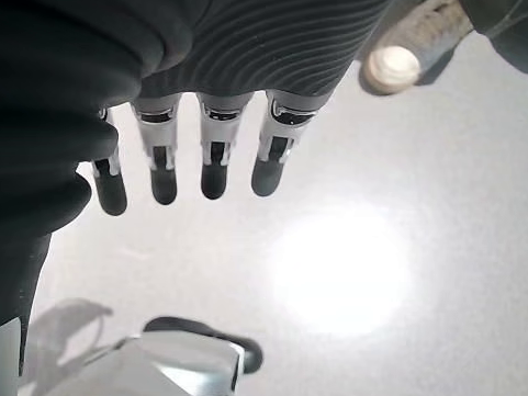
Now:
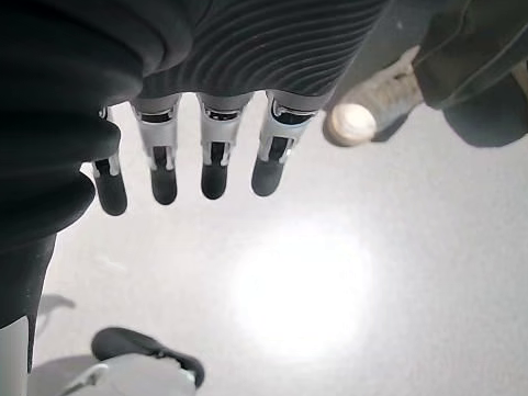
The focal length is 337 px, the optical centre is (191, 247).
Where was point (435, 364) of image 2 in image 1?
[519, 320]
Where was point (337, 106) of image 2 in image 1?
[373, 52]
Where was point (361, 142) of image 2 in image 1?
[405, 87]
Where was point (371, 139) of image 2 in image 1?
[415, 83]
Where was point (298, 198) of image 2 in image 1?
[340, 158]
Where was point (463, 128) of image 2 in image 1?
[520, 56]
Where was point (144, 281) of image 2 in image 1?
[187, 266]
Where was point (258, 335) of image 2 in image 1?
[315, 308]
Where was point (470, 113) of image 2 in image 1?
[523, 39]
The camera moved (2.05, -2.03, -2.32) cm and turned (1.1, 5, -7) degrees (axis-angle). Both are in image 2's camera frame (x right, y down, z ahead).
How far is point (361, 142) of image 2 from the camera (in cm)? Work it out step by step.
Same point in image 1: (405, 87)
Lens distortion: small
Without the rotation = (405, 87) rotated by (-1.1, -5, 7) degrees = (380, 127)
Parallax in x = 380 − 361 = 19 px
Pixels from centre = 380 − 191 = 189 px
Depth = (focal length × move right − pixels from centre × move ahead) ÷ parallax = (337 × 2.05 − 189 × (-2.32)) ÷ 19 = (690.85 − (-438.48)) ÷ 19 = 1129.33 ÷ 19 = 59.4 cm
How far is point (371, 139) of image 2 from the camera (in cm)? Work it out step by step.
Same point in image 1: (415, 83)
Lens distortion: small
Without the rotation = (415, 83) rotated by (-1.1, -5, 7) degrees = (390, 124)
Parallax in x = 390 − 371 = 19 px
Pixels from centre = 390 − 191 = 199 px
Depth = (focal length × move right − pixels from centre × move ahead) ÷ parallax = (337 × 2.05 − 199 × (-2.32)) ÷ 19 = (690.85 − (-461.68)) ÷ 19 = 1152.53 ÷ 19 = 60.7 cm
